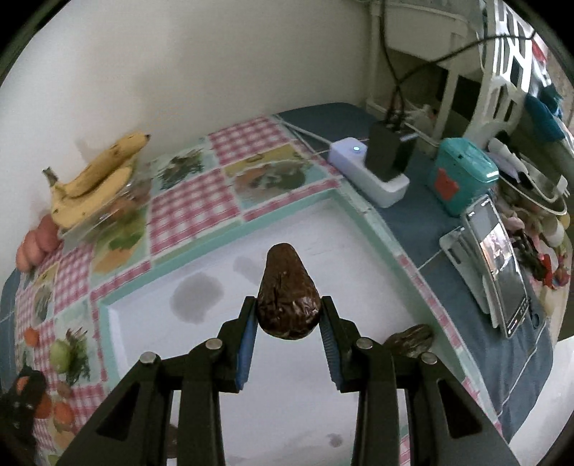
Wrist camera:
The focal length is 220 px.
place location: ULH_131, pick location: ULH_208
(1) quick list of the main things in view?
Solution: dark brown item in gripper, white tray, bananas, other fruit, power strip, phone, teal container
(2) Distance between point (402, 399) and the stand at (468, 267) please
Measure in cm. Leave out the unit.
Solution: 16.7
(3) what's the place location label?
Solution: ULH_131
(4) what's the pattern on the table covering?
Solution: It has pink and white checks with printed patches between them.
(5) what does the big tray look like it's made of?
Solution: white plastic, by the look
